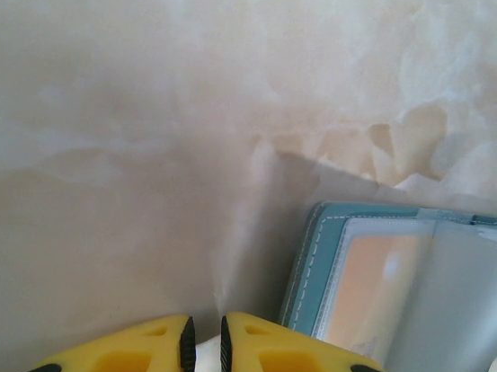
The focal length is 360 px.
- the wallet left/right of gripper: right
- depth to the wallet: 11.9 centimetres
